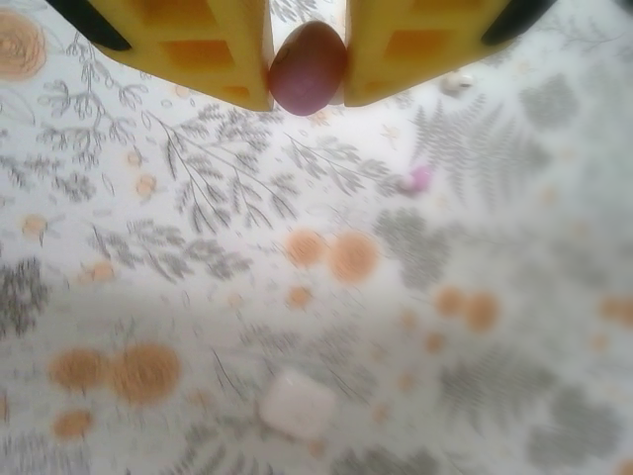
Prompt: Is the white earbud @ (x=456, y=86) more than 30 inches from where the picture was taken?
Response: No

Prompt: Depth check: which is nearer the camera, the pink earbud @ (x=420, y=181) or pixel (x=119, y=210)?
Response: pixel (x=119, y=210)

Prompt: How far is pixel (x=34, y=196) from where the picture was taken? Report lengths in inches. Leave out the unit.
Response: 9.2

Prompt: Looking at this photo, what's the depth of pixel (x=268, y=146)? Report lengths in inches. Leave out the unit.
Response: 10.8

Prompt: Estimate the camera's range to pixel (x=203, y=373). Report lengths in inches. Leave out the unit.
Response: 11.1

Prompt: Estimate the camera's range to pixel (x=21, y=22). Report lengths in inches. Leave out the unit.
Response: 8.7

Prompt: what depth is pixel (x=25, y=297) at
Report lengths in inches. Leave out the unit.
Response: 9.4

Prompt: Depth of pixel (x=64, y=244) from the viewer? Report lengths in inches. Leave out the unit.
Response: 9.5

